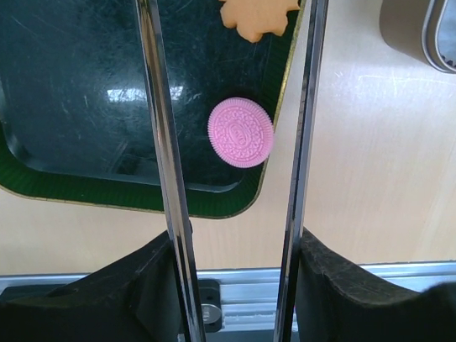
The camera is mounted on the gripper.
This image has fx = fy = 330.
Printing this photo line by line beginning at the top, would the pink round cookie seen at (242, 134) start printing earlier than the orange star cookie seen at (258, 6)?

No.

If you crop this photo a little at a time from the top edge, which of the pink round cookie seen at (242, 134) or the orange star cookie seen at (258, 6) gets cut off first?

The orange star cookie.

